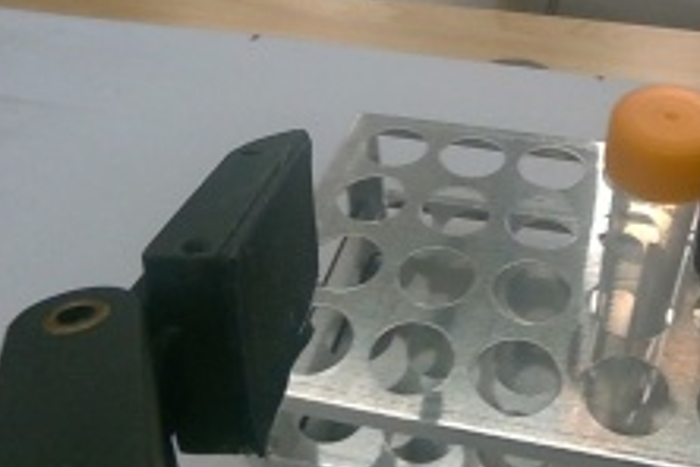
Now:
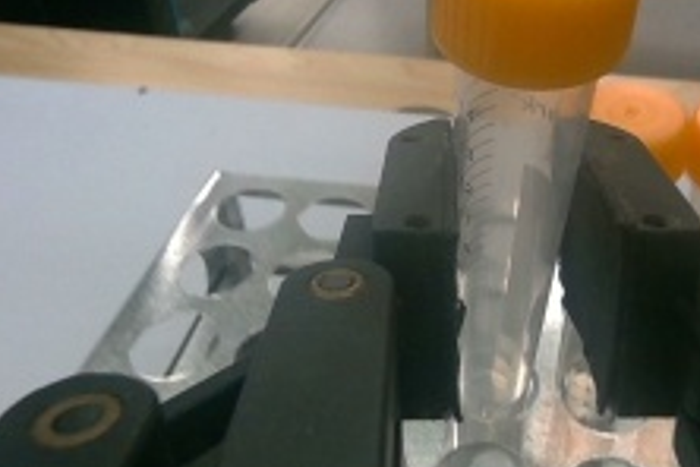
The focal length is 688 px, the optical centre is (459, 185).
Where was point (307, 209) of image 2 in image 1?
[446, 149]
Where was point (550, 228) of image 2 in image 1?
moved
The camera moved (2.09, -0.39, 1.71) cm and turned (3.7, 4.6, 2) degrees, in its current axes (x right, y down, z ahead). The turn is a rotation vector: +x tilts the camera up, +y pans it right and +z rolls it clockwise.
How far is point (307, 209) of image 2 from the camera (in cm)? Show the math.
Same point in image 1: (446, 149)
Lens distortion: small
With the camera's turn undone = (446, 149) rotated by (-3.7, -4.6, -2) degrees = (390, 195)
Parallax in x = 390 - 307 = 83 px
Pixels from centre = 390 - 459 = -69 px
Depth = (focal length * move right - pixels from centre * move ahead) / parallax = (688 * 2.09 - (-69) * 1.71) / 83 = (1437.92 - (-117.99)) / 83 = 1555.91 / 83 = 18.7 cm
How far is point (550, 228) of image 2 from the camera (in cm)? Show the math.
Same point in image 1: it moved, so can't triangulate
Estimated depth ~ 8.1 cm
